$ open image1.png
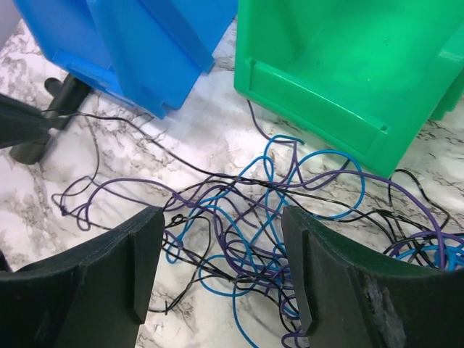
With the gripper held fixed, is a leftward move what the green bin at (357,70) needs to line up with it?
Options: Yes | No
Yes
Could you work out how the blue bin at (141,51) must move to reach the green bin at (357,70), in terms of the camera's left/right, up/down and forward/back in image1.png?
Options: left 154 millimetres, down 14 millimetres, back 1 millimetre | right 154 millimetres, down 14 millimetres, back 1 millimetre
right 154 millimetres, down 14 millimetres, back 1 millimetre
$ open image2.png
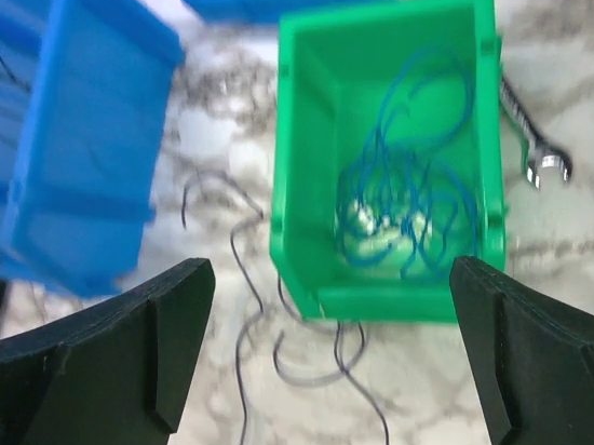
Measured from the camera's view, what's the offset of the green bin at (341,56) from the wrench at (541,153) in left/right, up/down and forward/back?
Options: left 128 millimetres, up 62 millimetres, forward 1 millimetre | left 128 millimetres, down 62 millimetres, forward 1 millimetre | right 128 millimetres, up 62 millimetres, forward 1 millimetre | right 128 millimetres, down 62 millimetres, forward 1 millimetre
left 128 millimetres, up 62 millimetres, forward 1 millimetre
